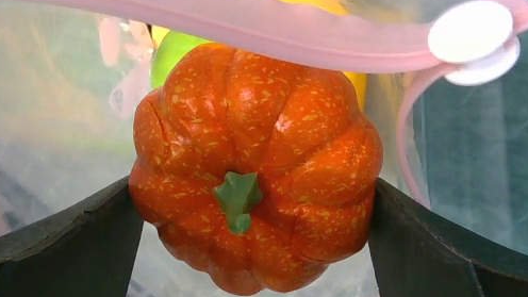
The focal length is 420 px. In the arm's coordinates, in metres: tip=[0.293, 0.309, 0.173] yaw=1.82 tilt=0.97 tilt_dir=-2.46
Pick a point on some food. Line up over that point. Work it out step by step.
Food: at (236, 115)
Going straight down, the gripper lands at: (253, 186)
Gap right in the image ≈ 0.020 m (as if seen from straight overhead; perspective puts the point's pixel left of the landing spot)
Gap up in the image ≈ 0.025 m
Image right, in the arm's axes = (cos(yaw), sin(yaw)) = (cos(1.82), sin(1.82)) = (-0.247, 0.969)
Image up, in the arm's axes = (-sin(yaw), cos(yaw)) = (-0.969, -0.247)
Move = gap right × image right + gap up × image up = 0.020 × (-0.247, 0.969) + 0.025 × (-0.969, -0.247) = (-0.029, 0.013) m
Goal = tip + move = (0.293, 0.309) + (-0.029, 0.013) = (0.264, 0.322) m
Length of the move = √((-0.029)² + 0.013²) = 0.032 m
Lined up to begin with (within 0.02 m)? 0.032 ≥ 0.02, so no
